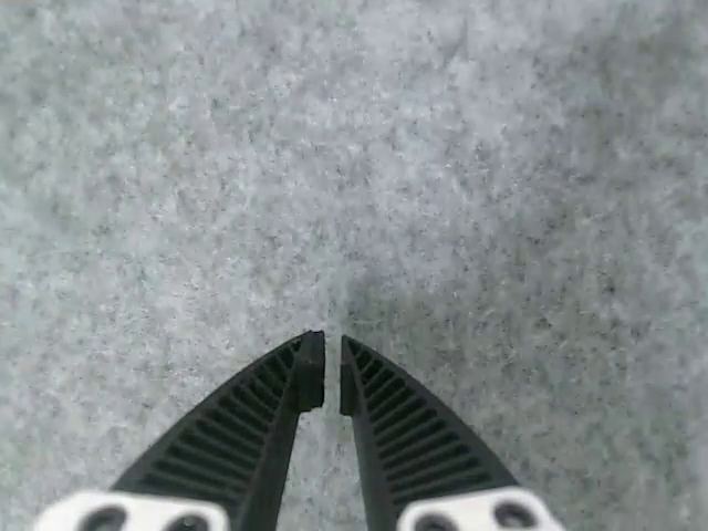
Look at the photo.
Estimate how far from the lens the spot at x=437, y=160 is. I'd say 144 mm.
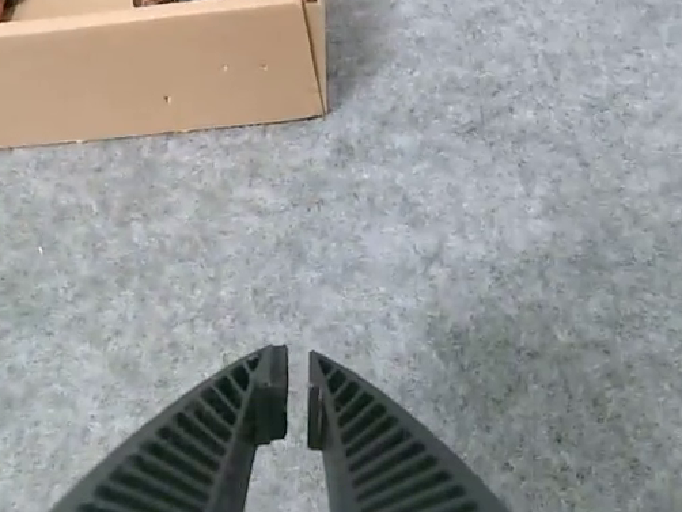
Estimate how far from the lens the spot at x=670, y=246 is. I'd say 241 mm.
